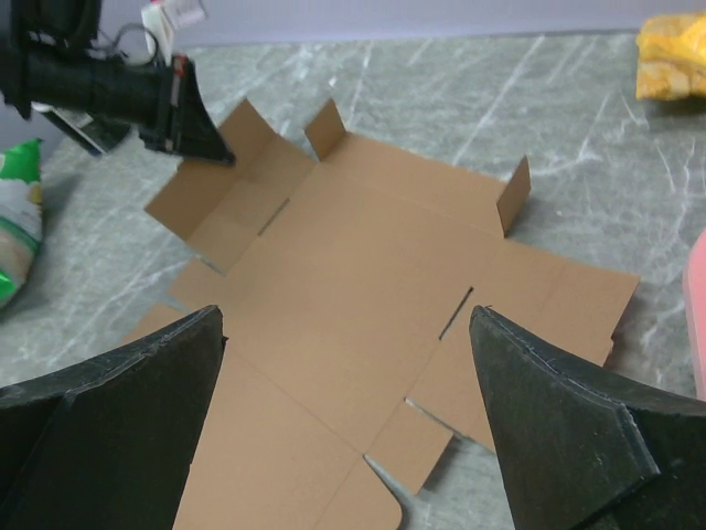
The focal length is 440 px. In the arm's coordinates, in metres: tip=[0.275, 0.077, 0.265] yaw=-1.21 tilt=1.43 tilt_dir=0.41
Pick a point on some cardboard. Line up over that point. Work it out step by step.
Cardboard: at (354, 258)
Going straight down, the gripper lands at: (449, 438)
Error right in the image ≈ -0.084 m
Error up in the image ≈ 0.187 m
Image right, in the arm's axes = (cos(yaw), sin(yaw)) = (cos(-1.21), sin(-1.21)) = (0.353, -0.936)
Image up, in the arm's axes = (-sin(yaw), cos(yaw)) = (0.936, 0.353)
Move = error right · image right + error up · image up = -0.084 · (0.353, -0.936) + 0.187 · (0.936, 0.353) = (0.145, 0.145) m
Target = tip + move = (0.275, 0.077) + (0.145, 0.145) = (0.420, 0.222) m
Length of the move = √(0.145² + 0.145²) = 0.205 m
Already lined up (within 0.02 m)? 0.205 ≥ 0.02, so no
